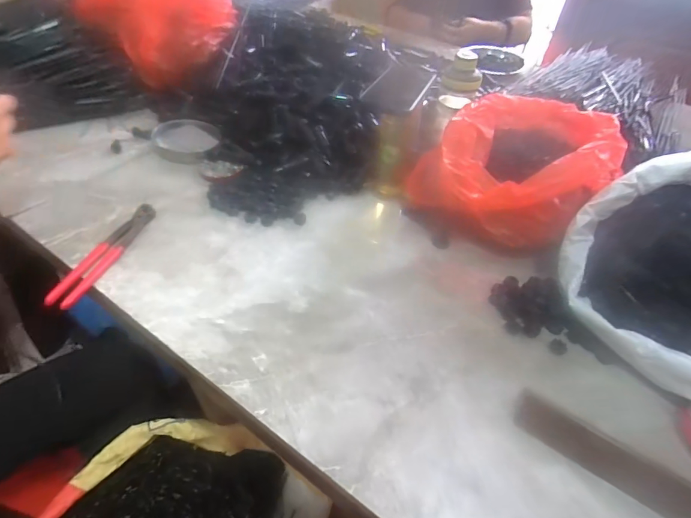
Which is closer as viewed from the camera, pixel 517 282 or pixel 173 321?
pixel 173 321

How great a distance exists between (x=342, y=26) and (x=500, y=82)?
0.452 metres

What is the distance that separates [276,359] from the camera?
0.487 metres

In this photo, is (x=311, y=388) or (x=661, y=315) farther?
(x=661, y=315)

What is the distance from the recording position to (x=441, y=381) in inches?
18.69

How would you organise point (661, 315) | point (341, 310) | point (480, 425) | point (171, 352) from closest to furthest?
point (480, 425) → point (171, 352) → point (341, 310) → point (661, 315)

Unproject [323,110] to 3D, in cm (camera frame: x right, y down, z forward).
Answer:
(-4.2, -28.5, 79.1)

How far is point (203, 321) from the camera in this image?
521mm

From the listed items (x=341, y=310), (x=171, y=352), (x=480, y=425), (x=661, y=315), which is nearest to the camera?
(x=480, y=425)

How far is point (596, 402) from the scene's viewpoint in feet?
1.556

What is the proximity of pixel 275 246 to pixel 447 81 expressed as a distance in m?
0.443

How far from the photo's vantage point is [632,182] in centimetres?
53.6

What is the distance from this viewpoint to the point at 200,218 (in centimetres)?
66.1

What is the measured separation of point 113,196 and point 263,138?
0.922ft

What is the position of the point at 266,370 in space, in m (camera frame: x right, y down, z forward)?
(-0.092, 0.129, 0.475)

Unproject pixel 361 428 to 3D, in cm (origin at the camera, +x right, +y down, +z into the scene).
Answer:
(1.7, 17.8, 43.1)

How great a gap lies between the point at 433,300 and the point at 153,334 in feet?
1.200

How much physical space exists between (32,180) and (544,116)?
2.962 feet

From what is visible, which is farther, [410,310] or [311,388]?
[410,310]

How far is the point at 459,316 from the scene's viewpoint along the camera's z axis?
1.793ft

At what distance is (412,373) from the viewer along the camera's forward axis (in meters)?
0.481

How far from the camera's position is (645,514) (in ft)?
1.252

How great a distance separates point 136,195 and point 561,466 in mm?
714
